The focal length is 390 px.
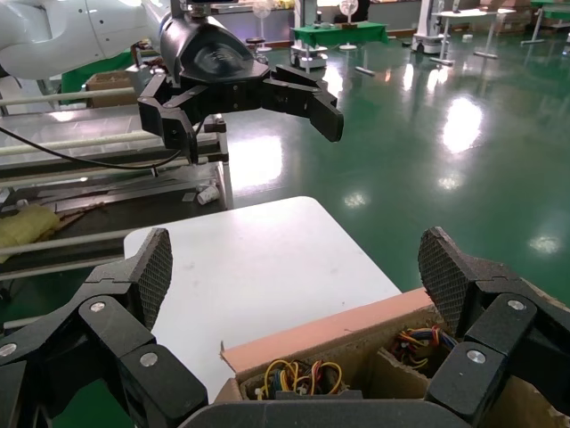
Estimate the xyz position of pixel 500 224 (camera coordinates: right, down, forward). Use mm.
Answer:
(1169, 57, 2154)

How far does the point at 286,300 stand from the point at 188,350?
0.667ft

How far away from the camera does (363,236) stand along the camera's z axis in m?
2.095

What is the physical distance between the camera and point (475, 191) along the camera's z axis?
95.90 inches

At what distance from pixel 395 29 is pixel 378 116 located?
9.841ft

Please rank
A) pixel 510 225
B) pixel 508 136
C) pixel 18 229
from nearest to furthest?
1. pixel 18 229
2. pixel 510 225
3. pixel 508 136

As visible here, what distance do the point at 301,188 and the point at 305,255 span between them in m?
1.683

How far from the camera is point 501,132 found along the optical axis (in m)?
3.164

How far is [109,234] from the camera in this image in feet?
3.910

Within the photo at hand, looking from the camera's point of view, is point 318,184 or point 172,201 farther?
point 318,184

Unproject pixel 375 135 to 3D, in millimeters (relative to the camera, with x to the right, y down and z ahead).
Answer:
(726, -628, 3173)

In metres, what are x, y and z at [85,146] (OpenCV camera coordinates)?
(-0.559, -0.188, 1.060)

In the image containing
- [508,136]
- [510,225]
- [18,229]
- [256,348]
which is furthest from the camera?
[508,136]

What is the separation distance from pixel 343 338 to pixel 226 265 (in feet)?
1.466

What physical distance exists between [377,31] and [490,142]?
2.101 metres

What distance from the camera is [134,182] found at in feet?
4.937

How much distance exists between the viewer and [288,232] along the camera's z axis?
92.5 centimetres

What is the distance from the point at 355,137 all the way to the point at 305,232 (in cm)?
236.8

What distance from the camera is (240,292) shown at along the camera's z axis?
0.761 m

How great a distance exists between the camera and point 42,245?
112.3cm

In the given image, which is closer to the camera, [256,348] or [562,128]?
[256,348]

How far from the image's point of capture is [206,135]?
113.7 cm
